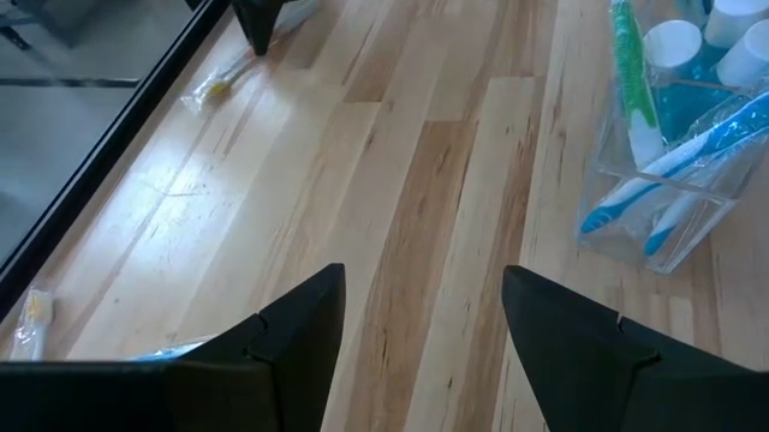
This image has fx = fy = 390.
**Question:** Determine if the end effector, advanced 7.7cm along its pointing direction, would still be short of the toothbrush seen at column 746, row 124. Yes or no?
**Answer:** no

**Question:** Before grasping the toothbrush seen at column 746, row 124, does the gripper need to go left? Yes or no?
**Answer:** no

